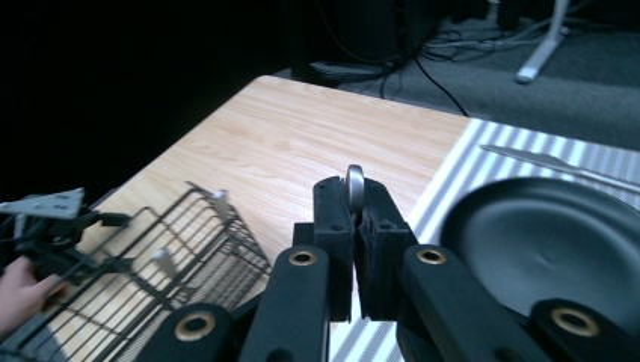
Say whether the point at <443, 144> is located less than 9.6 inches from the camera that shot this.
no

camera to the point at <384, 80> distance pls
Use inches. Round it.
69 inches

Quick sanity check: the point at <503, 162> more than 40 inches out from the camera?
no

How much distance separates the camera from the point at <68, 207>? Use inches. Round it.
16 inches

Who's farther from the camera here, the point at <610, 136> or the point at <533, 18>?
the point at <533, 18>

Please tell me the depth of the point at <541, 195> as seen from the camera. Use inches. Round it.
15 inches

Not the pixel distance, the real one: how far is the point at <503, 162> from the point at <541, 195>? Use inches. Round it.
3 inches

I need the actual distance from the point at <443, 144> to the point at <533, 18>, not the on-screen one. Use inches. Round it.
71 inches

